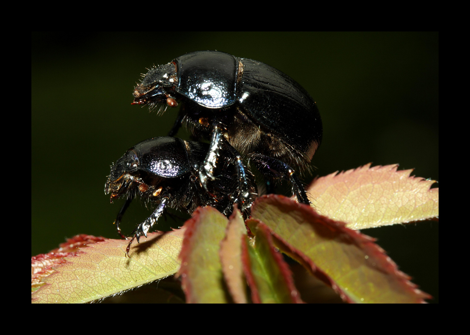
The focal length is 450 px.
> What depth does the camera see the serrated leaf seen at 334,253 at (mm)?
43 mm
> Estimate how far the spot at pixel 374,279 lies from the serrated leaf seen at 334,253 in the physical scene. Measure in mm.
4 mm
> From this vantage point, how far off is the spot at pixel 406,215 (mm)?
60 mm
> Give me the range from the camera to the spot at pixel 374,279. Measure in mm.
41 mm
